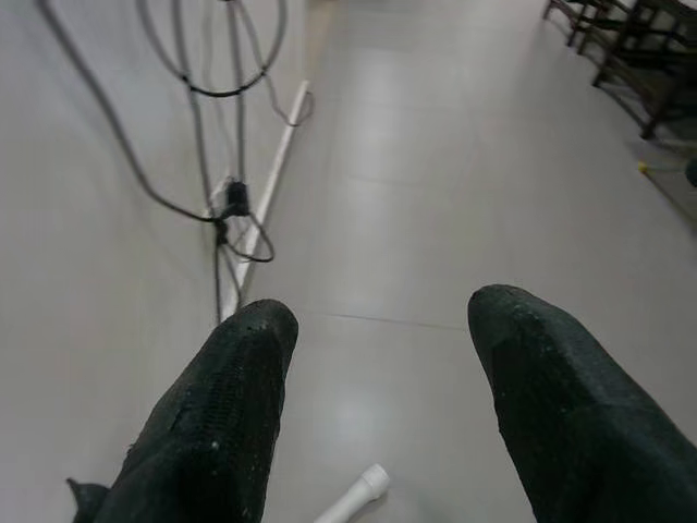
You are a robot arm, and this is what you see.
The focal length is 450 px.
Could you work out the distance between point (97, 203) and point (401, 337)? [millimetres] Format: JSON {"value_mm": 682}
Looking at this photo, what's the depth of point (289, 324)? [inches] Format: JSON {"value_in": 3.8}
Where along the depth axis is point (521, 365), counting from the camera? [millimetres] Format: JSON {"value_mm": 76}
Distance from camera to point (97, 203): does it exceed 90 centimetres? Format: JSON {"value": false}
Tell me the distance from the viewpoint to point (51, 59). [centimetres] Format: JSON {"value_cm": 31.2}
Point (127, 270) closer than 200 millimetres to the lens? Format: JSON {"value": false}
